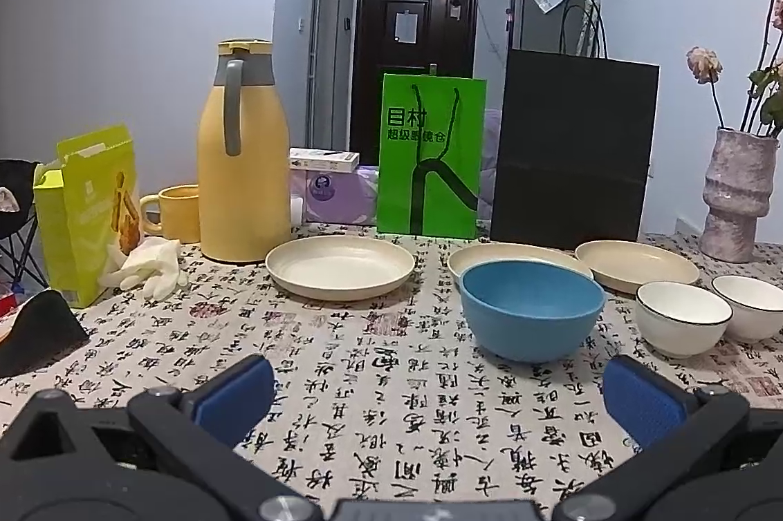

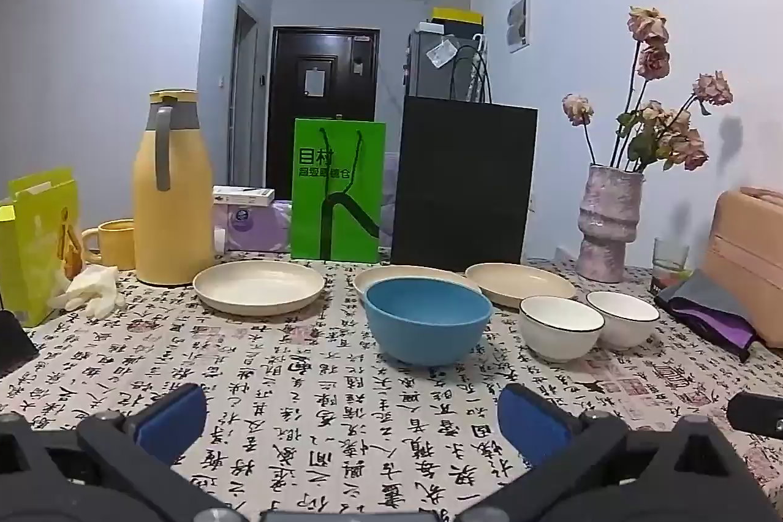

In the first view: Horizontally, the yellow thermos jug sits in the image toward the left.
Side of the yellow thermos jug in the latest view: left.
